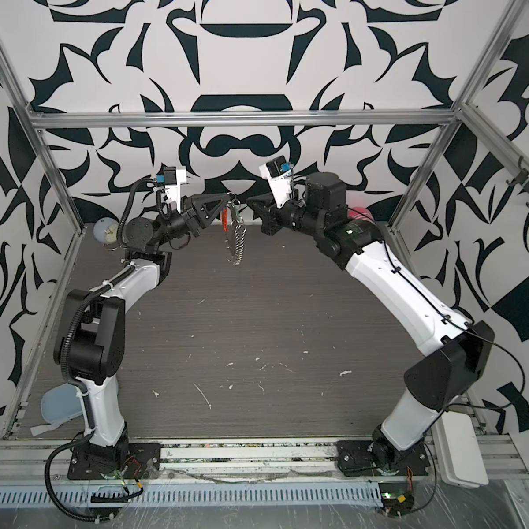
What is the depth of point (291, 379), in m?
0.88
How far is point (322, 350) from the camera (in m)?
0.94
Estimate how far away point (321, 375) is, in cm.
88.7
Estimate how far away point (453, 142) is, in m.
1.00
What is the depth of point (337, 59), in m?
0.86
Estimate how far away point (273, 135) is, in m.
1.03
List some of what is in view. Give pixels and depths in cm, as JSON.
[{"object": "aluminium frame", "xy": [37, 121], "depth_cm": 95.6}]
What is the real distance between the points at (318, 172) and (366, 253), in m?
0.17
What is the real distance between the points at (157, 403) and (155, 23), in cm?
92.5
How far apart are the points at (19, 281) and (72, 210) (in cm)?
36.4
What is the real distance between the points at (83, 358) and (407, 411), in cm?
55.4
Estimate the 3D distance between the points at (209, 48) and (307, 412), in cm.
93.9
